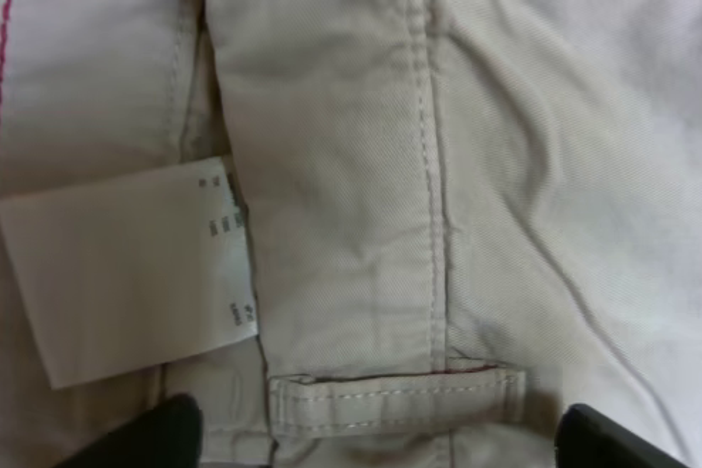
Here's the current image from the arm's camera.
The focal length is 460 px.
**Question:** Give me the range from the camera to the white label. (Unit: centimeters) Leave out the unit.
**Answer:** 8.9

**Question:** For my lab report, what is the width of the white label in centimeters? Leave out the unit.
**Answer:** 4.2

